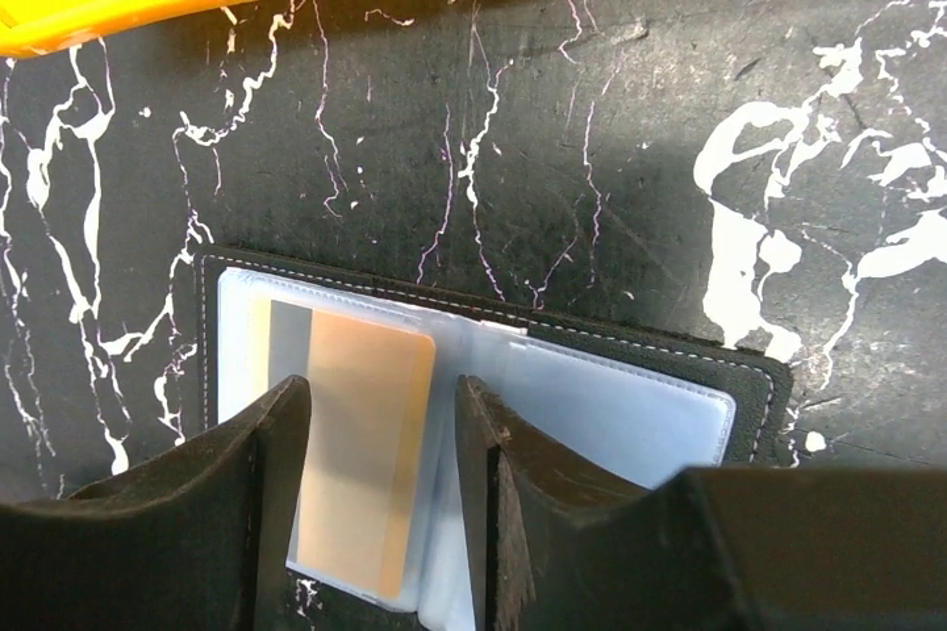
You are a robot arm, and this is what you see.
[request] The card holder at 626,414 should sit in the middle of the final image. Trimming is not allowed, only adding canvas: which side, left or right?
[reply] Right
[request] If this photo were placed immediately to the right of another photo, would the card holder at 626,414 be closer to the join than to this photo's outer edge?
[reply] No
